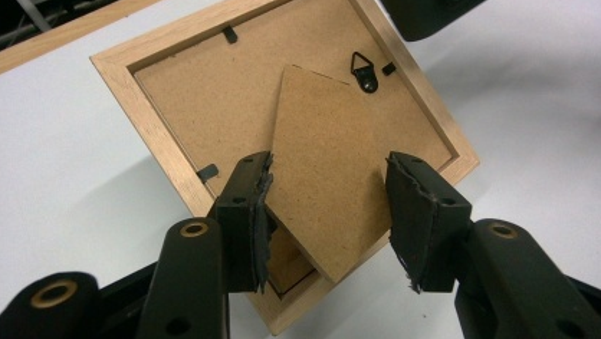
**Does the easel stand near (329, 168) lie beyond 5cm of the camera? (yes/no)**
yes

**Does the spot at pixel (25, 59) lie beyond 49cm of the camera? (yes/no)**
no

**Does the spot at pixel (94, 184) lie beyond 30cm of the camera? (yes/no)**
no

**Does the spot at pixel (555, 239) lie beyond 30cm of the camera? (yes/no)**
no

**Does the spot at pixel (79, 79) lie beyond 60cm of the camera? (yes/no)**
no

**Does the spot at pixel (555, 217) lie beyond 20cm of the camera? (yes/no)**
no

